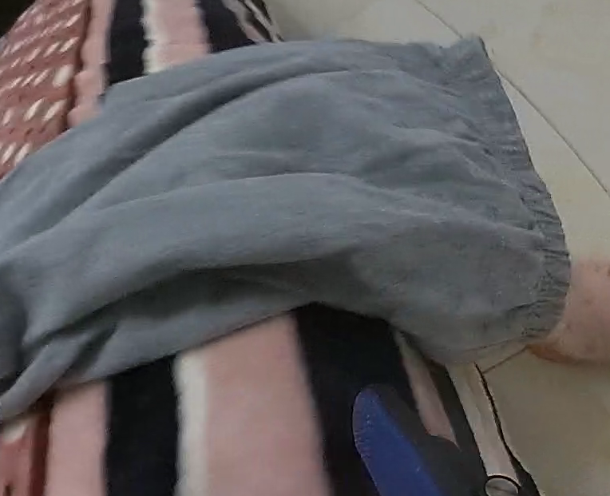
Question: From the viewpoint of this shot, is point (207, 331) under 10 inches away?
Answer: Yep.

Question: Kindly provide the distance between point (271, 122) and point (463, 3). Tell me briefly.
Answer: That's roughly 36.3 inches.

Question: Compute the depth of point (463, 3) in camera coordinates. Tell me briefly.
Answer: About 35.2 inches.

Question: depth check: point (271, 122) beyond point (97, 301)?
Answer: Yep.

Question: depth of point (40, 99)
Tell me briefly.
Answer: Roughly 13.9 inches from the viewpoint.

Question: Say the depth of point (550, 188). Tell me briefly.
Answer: Estimated at 25.7 inches.

